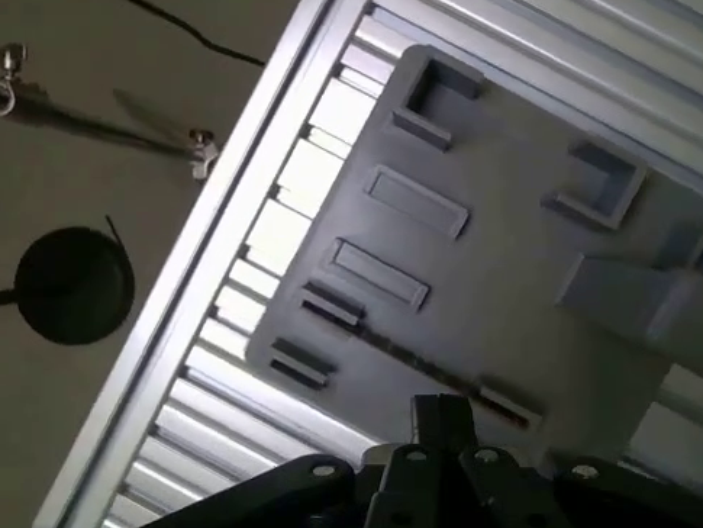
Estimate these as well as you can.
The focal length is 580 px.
In three-dimensional space, how far apart are the grey plastic tray at pixel (506, 270) and the surface at (32, 477)? (in millimeters) Just the number.

1296

In three-dimensional space, how far apart are the surface at (534, 3) and the surface at (163, 206)? (in millimeters) Just the number.

991

In three-dimensional space, how far apart are the surface at (276, 144) and the surface at (261, 55)? (in millimeters) Just the number.

871

In three-dimensional space, how far apart are the surface at (54, 205) and the surface at (61, 186)? (in millimeters) Just the number.

42

